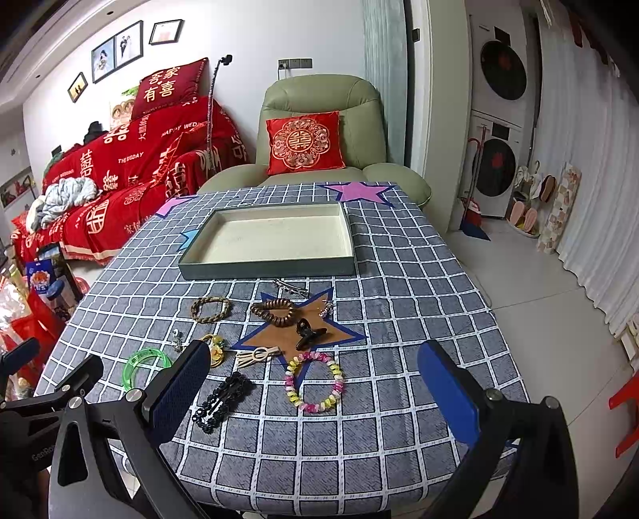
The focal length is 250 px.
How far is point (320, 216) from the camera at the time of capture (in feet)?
1.77

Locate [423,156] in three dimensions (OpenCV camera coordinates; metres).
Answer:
(0.626, -0.655, 1.174)

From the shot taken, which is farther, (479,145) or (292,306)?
(479,145)

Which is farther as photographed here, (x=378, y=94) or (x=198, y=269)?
(x=378, y=94)

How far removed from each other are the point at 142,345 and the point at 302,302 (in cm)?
24.8

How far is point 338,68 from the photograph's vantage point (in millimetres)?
1420

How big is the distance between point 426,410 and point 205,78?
87.57 inches

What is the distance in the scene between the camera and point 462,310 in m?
0.31

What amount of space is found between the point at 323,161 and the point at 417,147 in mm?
593

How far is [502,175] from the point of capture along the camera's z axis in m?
1.43

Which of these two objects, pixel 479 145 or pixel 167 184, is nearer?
pixel 167 184

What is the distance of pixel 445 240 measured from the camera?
4.861 ft

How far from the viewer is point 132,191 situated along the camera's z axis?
1.19 meters

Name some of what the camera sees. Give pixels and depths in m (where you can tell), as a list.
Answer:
- checked tablecloth [399,319]: 0.308 m
- pastel bead bracelet [315,381]
- red embroidered cushion [304,143]: 1.153 m

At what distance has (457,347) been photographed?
10.46 inches

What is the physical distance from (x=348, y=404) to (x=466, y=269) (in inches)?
52.75

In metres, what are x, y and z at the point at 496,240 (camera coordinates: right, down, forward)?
(1.410, -0.251, 1.490)

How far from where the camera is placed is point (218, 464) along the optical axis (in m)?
0.17
